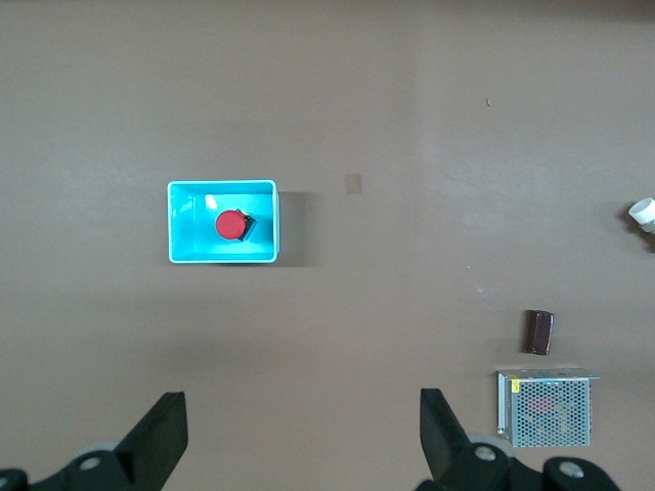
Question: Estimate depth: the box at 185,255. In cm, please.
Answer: 54.9 cm.

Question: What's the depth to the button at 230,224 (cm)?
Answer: 50.4 cm.

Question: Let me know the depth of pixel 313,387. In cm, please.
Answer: 59.4 cm.

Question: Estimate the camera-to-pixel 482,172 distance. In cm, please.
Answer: 57.8 cm.

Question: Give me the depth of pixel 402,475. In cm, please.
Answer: 59.6 cm.

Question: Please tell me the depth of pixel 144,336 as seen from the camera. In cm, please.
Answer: 59.5 cm.

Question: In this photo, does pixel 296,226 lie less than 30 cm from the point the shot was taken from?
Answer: Nope.

